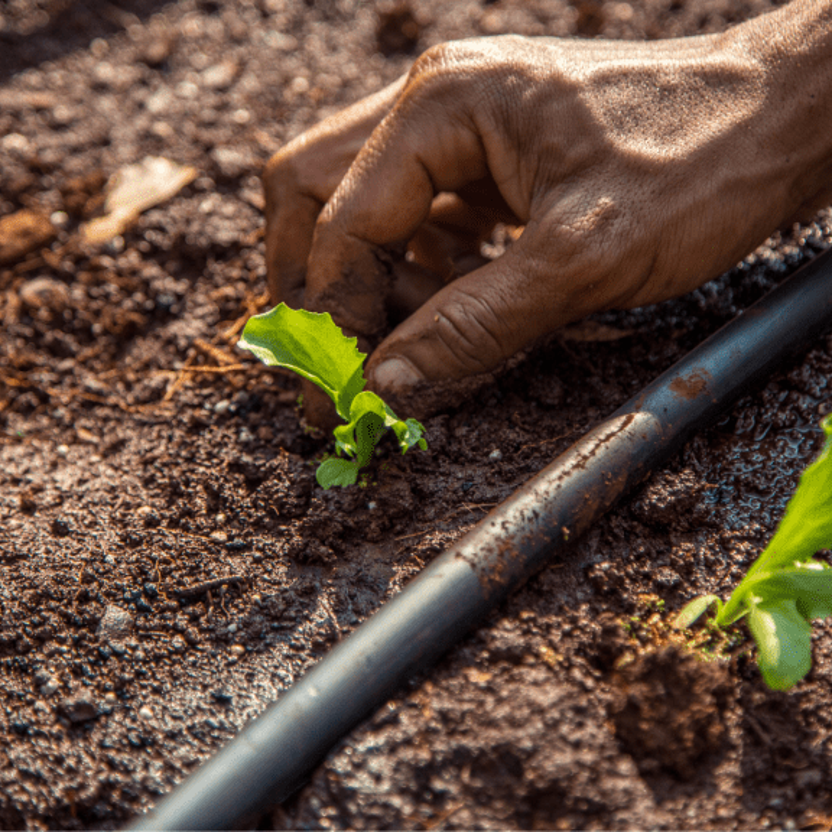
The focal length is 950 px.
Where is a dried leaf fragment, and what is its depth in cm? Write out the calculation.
Location: (136, 195)
Endpoints: (83, 237), (185, 165)
Size in pixels = √((185 - 83)² + (237 - 165)²) = 125 px
Physical size ≈ 4.4 cm
Depth = focal length · physical size / size in pixels = 950 · 4.4 / 125 = 33.4 cm
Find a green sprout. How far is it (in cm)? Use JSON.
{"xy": [793, 558], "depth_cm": 19.6}
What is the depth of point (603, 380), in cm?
26.0
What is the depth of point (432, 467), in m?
0.245
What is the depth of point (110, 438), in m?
0.274
